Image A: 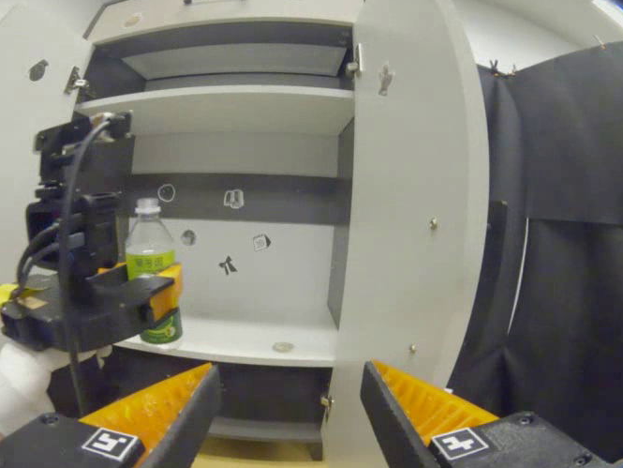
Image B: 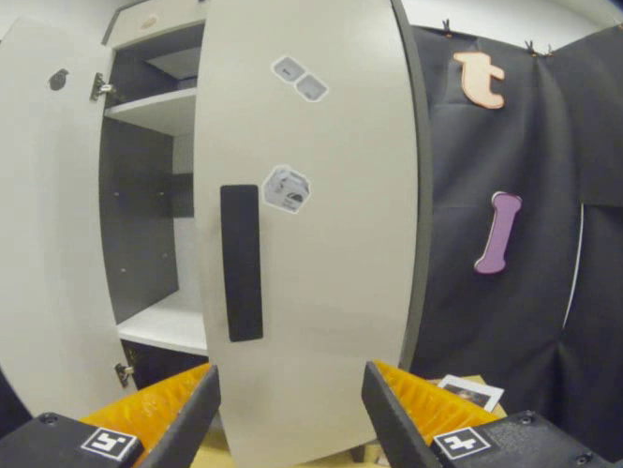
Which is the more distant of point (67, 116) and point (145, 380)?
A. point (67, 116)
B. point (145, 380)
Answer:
B. point (145, 380)
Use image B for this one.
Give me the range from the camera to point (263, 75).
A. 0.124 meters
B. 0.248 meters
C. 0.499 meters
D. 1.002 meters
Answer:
B. 0.248 meters
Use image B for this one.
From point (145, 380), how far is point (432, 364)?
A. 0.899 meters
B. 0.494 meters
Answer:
A. 0.899 meters
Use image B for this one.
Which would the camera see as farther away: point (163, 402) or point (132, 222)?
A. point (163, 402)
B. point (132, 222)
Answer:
B. point (132, 222)
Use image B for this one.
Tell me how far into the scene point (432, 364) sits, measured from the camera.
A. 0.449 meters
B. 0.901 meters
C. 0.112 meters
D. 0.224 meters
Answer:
B. 0.901 meters
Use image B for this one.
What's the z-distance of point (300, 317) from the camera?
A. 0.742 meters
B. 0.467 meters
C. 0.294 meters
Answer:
C. 0.294 meters
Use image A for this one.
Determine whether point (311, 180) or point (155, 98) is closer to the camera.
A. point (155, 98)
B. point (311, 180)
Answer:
A. point (155, 98)
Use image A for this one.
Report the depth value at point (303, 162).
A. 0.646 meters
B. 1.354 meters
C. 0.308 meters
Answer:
A. 0.646 meters
